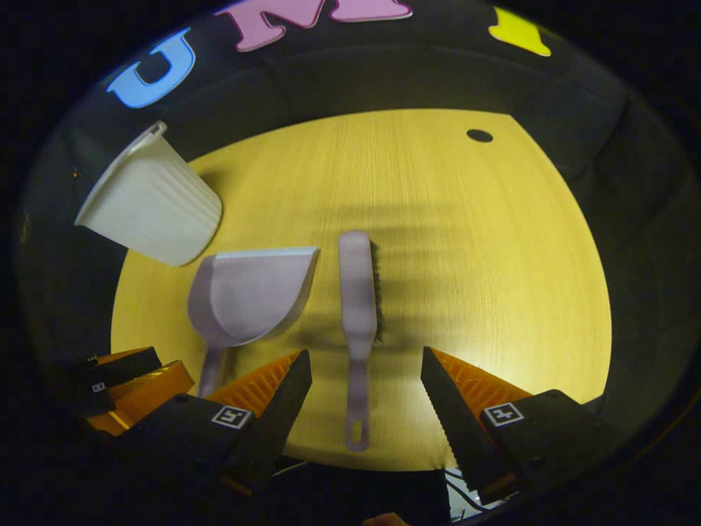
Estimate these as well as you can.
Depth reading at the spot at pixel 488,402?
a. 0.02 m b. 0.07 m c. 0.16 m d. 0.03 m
b
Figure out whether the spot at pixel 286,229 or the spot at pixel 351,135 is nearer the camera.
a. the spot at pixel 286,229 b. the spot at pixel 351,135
a
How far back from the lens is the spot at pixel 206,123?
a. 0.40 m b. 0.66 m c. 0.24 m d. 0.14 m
a
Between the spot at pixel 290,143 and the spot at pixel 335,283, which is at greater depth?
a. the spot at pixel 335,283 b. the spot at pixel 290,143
b
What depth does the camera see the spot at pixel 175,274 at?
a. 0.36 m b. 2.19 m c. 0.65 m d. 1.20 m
a
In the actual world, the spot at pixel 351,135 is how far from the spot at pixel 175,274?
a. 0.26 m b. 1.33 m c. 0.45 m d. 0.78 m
c
